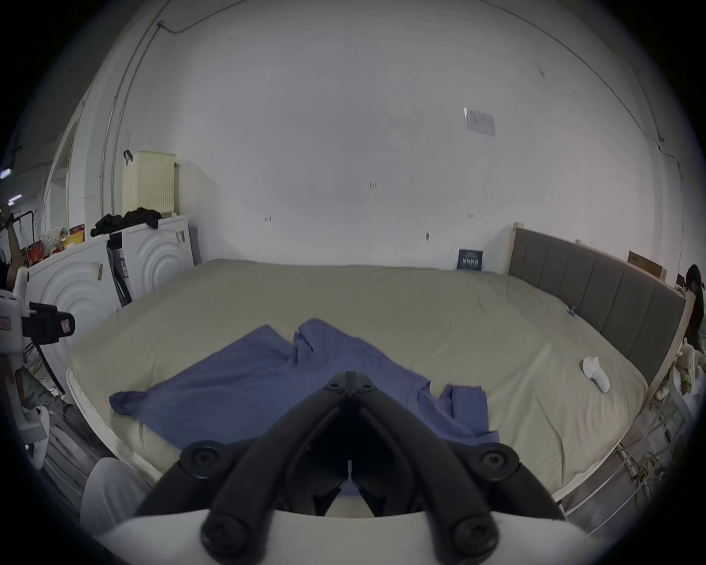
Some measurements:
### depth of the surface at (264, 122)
0.986 meters

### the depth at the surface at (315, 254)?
1.259 meters

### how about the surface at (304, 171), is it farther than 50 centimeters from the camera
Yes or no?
yes

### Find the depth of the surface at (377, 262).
1.249 meters

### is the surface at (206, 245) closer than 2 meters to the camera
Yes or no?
yes

